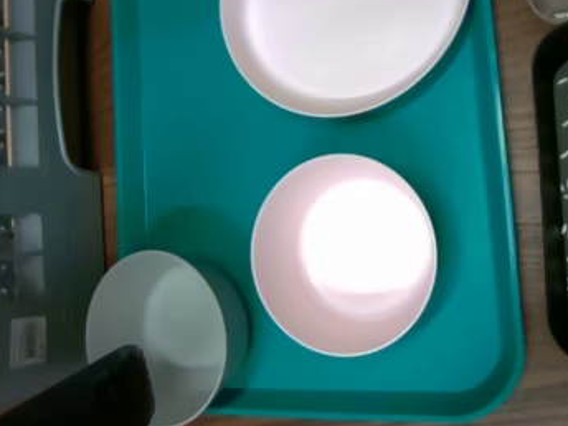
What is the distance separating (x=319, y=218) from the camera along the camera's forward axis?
36.1 cm

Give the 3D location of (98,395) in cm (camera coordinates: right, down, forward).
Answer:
(-2.6, 2.7, 8.6)

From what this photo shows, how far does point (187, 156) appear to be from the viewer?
438mm

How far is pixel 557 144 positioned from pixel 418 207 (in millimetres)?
94

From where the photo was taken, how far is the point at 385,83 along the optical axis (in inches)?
13.77

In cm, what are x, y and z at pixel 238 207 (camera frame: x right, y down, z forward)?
(-3.2, -0.5, 41.4)

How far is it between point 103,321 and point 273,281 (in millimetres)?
145

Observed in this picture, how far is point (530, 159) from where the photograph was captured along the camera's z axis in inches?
12.21

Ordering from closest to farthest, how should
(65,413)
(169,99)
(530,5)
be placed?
(65,413)
(530,5)
(169,99)

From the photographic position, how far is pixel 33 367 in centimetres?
41.8

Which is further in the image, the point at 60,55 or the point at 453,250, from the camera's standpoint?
the point at 60,55

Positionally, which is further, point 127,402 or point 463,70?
point 463,70

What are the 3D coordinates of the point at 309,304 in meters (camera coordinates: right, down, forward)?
(0.018, 0.060, 0.358)

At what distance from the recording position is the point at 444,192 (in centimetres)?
33.6

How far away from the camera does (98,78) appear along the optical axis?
49.0 centimetres

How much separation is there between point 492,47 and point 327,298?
19.4cm

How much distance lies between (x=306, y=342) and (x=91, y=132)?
0.916 ft

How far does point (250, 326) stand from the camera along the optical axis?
0.408m

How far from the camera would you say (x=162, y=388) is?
16.76 inches

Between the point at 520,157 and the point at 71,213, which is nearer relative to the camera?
the point at 520,157

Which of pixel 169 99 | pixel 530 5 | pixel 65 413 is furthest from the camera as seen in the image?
pixel 169 99

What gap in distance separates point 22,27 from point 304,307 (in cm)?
30.9

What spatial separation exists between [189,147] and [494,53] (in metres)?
0.243
